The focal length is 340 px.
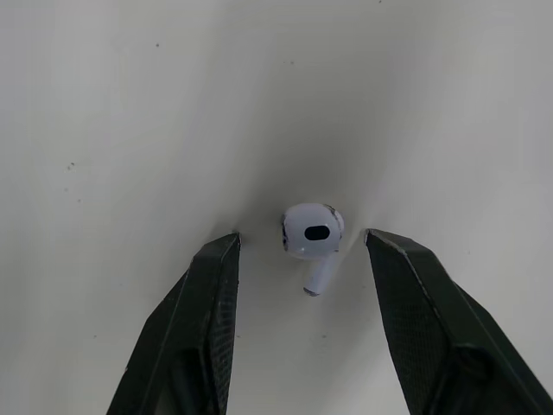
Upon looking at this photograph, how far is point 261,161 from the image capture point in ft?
0.307

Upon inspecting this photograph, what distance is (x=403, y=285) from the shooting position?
0.075 m

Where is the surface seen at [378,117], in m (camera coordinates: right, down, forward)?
(0.027, -0.025, 0.092)

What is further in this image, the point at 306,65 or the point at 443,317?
the point at 306,65

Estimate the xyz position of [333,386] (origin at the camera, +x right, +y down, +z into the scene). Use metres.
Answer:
(0.019, 0.060, 0.113)

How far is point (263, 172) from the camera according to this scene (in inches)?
3.73

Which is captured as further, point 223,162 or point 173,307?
point 223,162

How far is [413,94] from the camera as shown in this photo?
0.296 ft

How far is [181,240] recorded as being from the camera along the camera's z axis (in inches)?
3.98

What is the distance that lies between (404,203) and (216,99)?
0.062 m

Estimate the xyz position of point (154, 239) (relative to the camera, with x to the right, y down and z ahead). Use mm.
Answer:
(-37, 9, 100)

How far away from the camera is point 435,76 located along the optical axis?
0.293 feet

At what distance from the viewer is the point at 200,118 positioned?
89 millimetres

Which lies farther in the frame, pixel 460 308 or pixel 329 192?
pixel 329 192

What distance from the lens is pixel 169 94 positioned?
0.282ft

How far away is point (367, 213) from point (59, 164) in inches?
3.47

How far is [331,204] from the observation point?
0.326 feet

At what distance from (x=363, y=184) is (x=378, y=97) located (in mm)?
24

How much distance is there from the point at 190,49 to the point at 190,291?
58 millimetres

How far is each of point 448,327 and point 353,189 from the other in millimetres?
47
